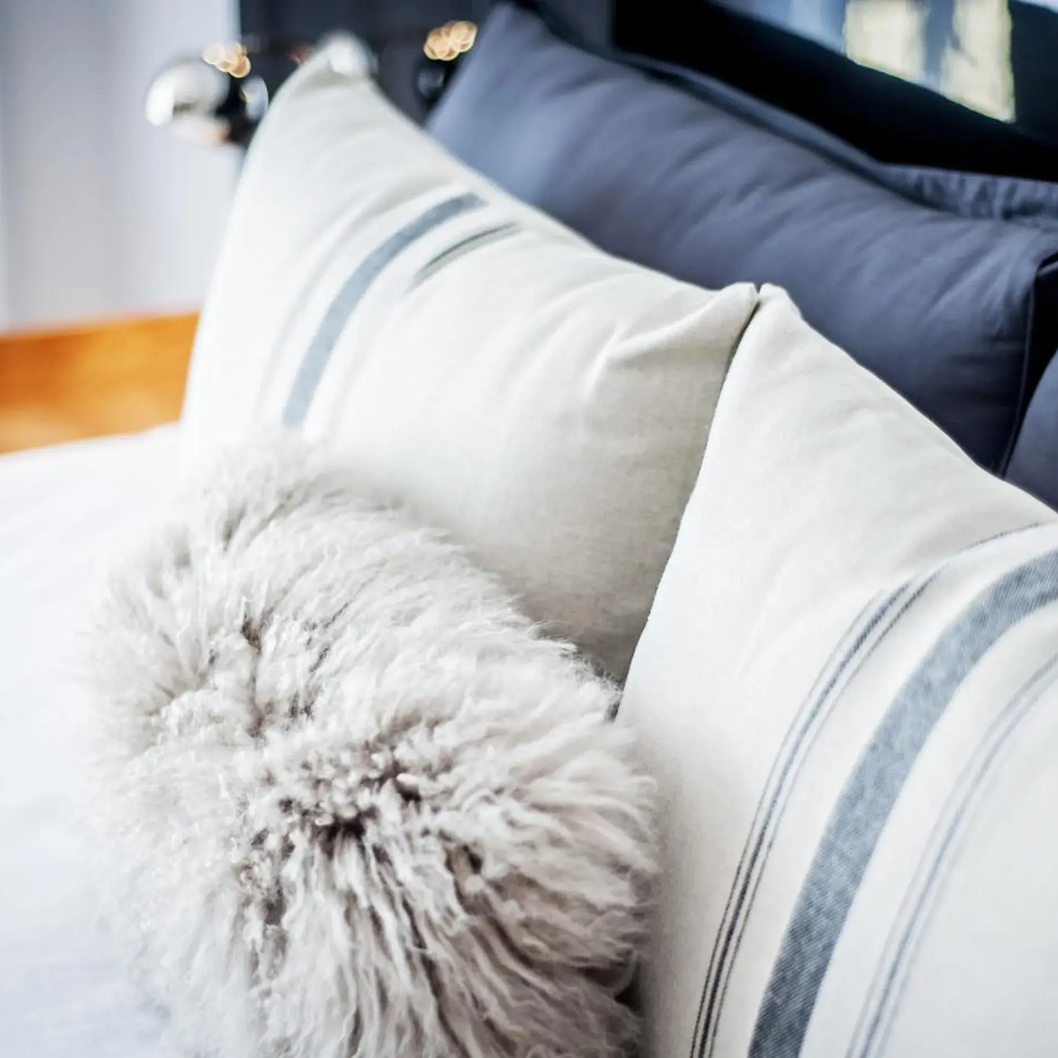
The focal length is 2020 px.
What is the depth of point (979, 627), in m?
1.277
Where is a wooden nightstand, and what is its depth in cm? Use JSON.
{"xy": [12, 392], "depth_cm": 286.8}
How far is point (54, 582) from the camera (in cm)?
214.6
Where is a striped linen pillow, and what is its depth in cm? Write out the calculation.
Pixel: (461, 355)
Opposite edges: (243, 173), (674, 532)
Span in pixels = sqrt((674 - 243)^2 + (532 - 173)^2) = 561 px
True span: about 47.8 cm
Depth = focal length * true span / span in pixels = 2020 * 47.8 / 561 = 172.1 cm
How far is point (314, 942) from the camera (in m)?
1.337
